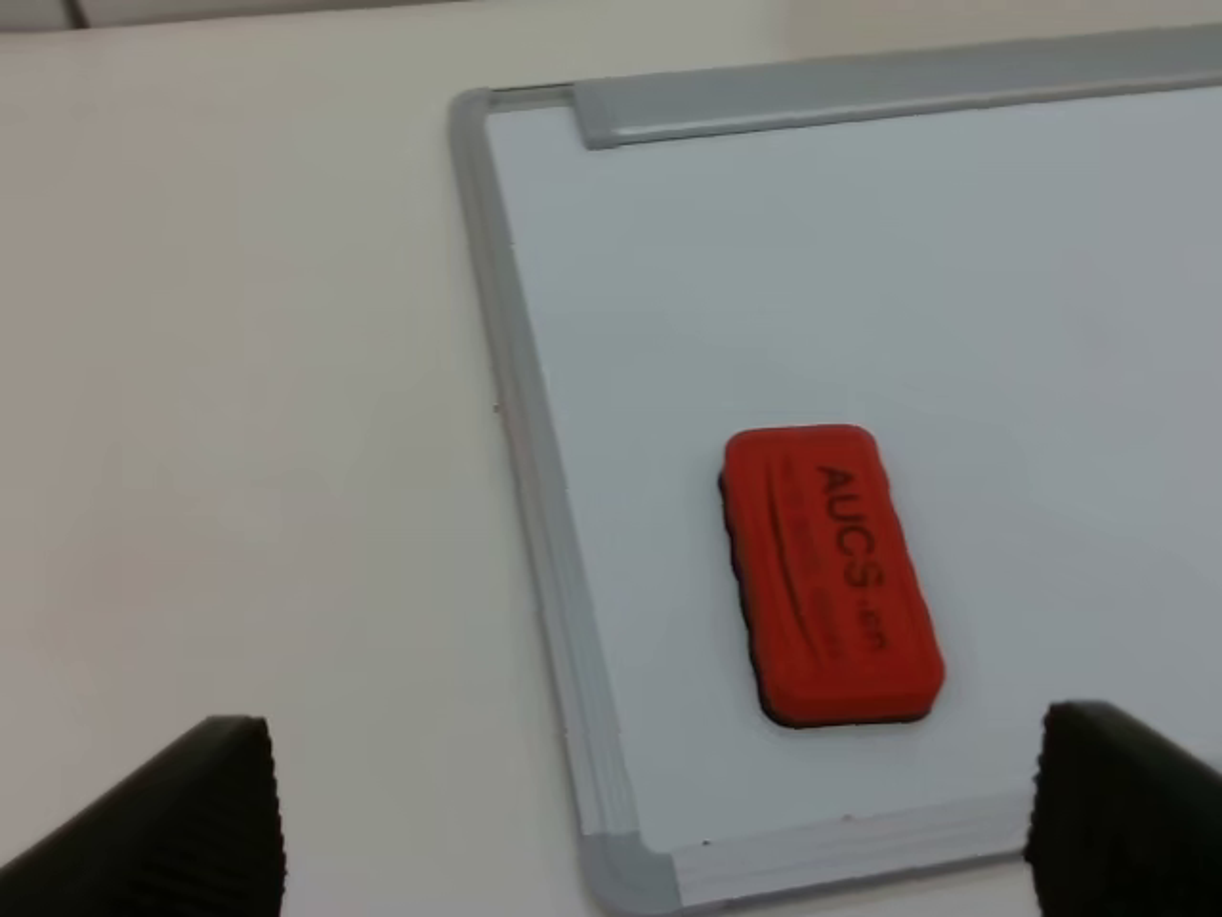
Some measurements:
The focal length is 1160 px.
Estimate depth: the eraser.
0.393 m
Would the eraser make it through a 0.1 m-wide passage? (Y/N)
Y
